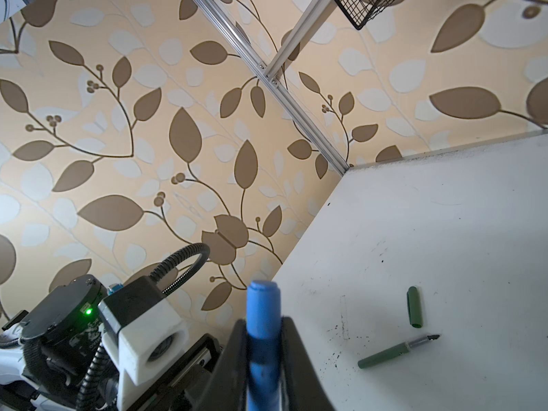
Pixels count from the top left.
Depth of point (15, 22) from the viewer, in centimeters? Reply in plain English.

The range from the camera to point (15, 22) is 53.0 cm.

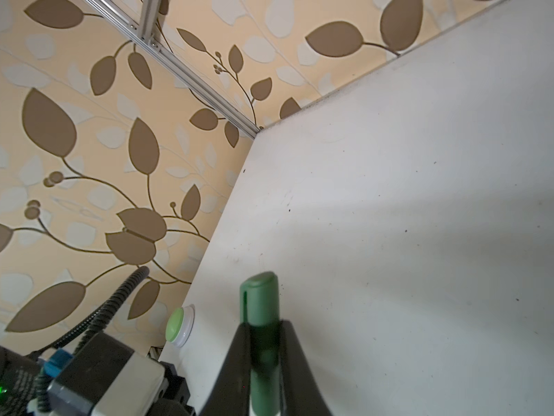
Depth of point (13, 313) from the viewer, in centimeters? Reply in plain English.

The range from the camera to point (13, 313) is 49.9 cm.

